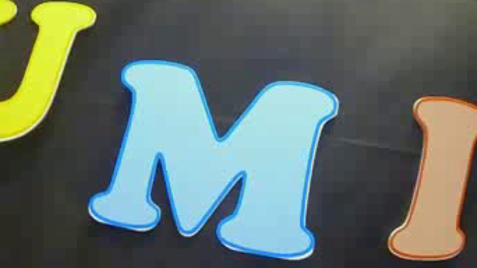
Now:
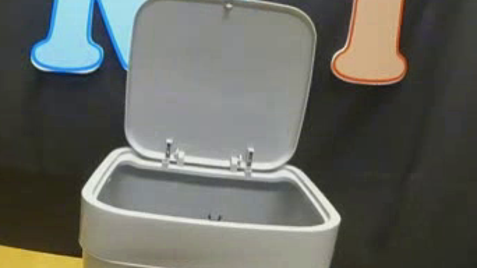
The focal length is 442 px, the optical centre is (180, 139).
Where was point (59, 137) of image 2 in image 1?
out of view
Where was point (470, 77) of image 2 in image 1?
out of view
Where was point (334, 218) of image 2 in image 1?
out of view
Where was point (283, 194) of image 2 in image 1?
out of view
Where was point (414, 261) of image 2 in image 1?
out of view
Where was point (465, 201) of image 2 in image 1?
out of view
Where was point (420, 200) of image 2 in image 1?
out of view
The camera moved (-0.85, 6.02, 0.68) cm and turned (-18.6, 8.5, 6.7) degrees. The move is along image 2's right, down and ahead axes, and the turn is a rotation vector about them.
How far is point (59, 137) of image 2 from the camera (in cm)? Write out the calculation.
In image 1: out of view, so can't triangulate
Depth: about 66.0 cm
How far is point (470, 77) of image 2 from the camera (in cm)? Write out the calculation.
In image 1: out of view, so can't triangulate
Depth: about 65.8 cm
